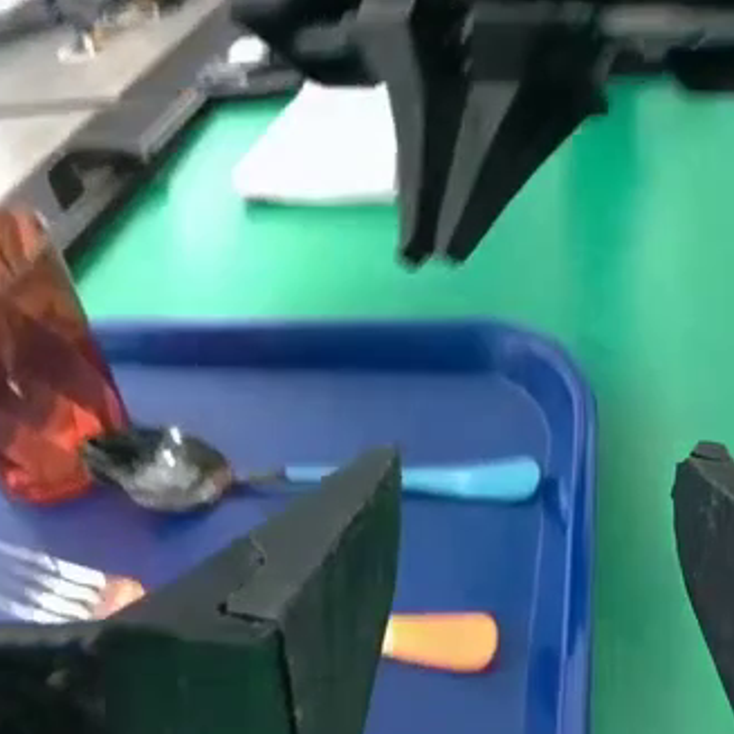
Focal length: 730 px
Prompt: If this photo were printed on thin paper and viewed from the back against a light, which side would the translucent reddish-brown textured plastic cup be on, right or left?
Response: Right.

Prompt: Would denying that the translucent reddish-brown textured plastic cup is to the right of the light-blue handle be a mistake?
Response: No.

